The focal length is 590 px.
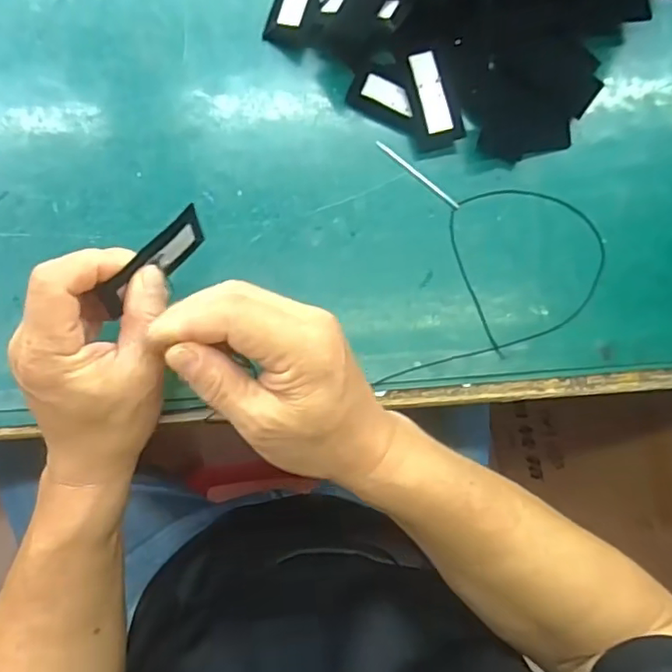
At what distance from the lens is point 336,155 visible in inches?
16.54

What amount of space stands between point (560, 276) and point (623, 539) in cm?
54.5

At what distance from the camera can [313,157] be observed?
0.417 meters

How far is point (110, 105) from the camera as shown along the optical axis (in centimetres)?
39.9

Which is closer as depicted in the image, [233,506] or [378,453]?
[378,453]

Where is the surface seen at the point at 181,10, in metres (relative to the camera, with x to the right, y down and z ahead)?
(-0.107, -0.224, 0.418)

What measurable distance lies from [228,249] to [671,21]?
1.230 feet

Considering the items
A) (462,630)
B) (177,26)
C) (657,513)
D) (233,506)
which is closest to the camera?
(462,630)

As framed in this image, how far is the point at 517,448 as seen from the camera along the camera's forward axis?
1100 millimetres

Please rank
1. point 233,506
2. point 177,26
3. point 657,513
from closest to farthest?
point 177,26, point 233,506, point 657,513

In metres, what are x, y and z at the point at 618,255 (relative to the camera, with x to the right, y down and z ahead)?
(0.203, -0.057, 0.439)

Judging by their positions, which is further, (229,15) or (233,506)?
(233,506)

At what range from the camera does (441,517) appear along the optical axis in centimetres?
31.6

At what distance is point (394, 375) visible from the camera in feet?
1.315

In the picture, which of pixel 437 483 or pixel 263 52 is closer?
pixel 437 483

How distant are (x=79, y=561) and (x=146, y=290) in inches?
6.11

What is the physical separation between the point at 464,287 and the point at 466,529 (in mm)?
172

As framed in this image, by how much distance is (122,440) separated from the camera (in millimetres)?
310

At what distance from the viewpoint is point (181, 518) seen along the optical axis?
0.554 meters

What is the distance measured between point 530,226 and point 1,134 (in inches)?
14.37

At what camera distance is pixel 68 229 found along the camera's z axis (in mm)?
387

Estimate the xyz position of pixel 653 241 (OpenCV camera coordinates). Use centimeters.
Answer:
(23.0, -6.7, 44.5)

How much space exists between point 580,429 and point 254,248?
2.219 ft
